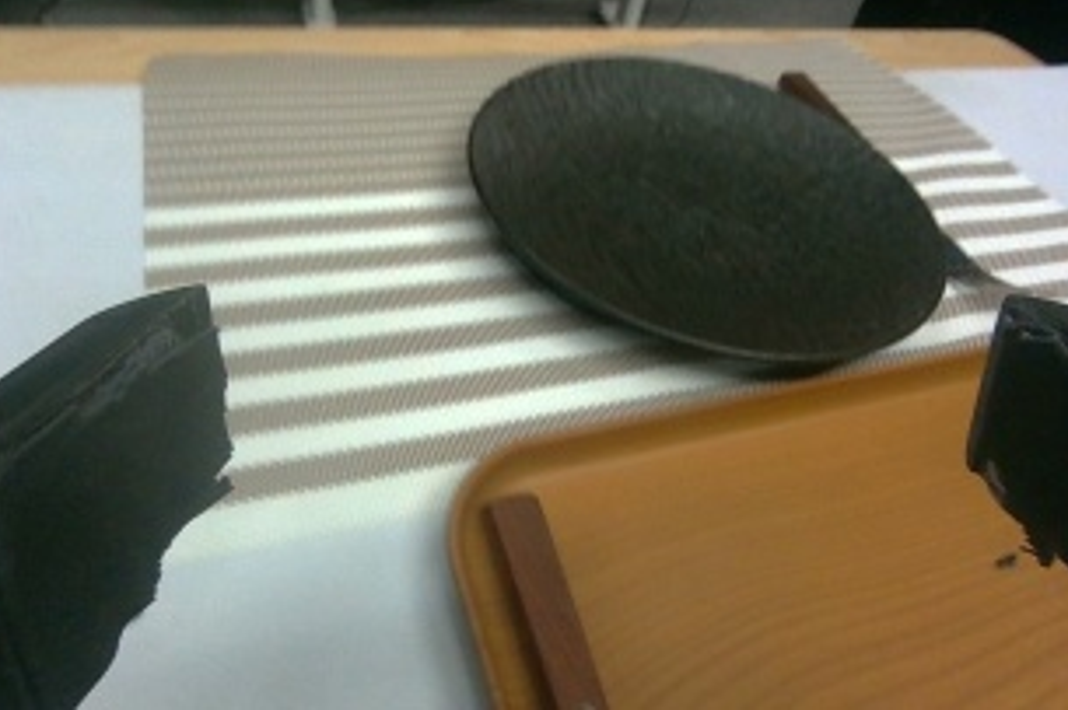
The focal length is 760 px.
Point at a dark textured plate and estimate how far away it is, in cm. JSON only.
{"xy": [709, 211], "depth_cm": 33.9}
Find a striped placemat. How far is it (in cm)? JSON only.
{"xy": [407, 358], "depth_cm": 26.1}
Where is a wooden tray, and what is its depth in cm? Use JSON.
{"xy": [800, 571], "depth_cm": 22.5}
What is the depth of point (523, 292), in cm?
29.4
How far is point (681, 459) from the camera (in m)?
0.245
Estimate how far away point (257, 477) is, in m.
0.221
